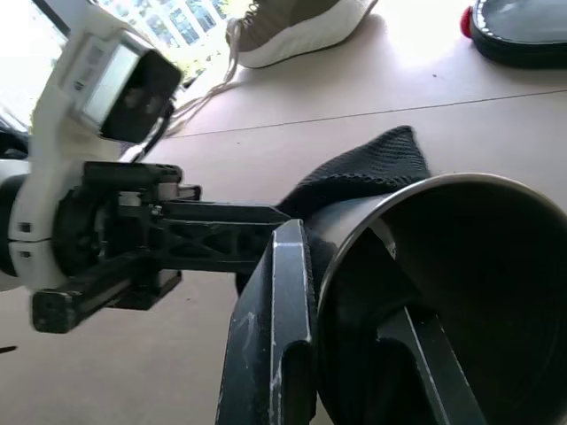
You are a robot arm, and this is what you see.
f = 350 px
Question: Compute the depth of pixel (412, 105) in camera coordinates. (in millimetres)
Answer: 273 mm.

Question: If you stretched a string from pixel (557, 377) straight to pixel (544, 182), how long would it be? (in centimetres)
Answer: 12.5 cm.

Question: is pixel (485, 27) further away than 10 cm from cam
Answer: Yes.

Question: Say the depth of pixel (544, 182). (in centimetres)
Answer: 17.2 cm.

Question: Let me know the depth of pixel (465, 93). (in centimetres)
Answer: 25.0 cm.

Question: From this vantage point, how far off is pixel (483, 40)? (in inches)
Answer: 10.3 in.

